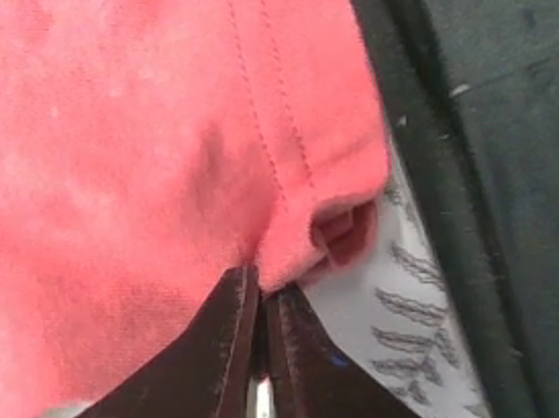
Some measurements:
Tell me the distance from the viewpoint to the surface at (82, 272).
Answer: 0.158 meters.
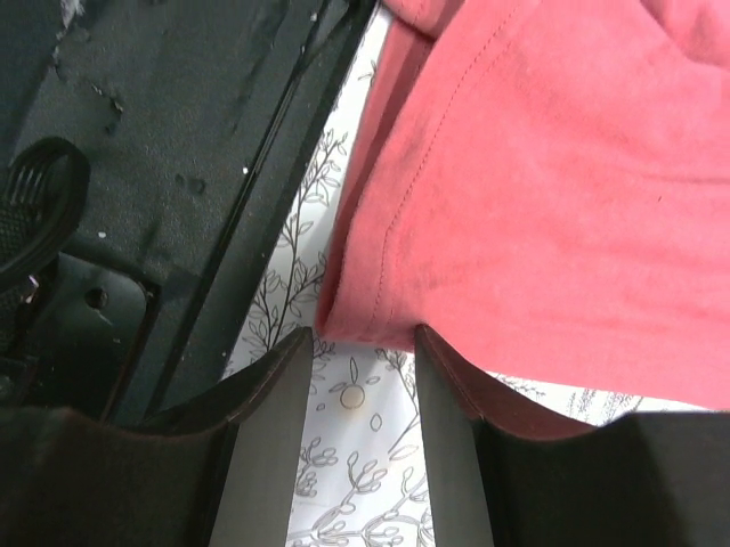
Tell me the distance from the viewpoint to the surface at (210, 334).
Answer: 0.148 meters.
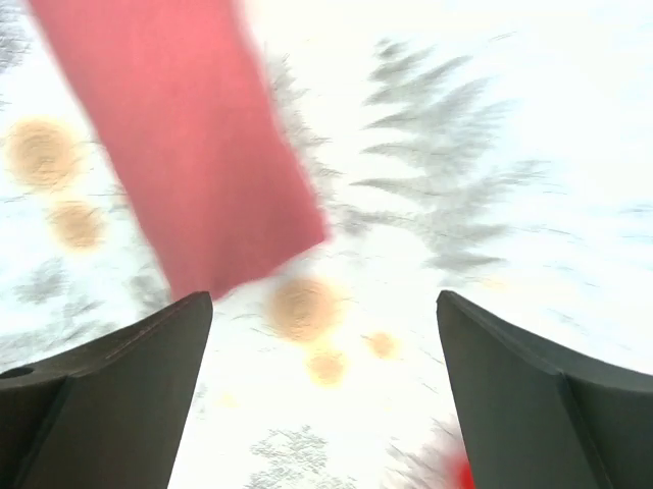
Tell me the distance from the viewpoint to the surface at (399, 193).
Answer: 0.248 meters.
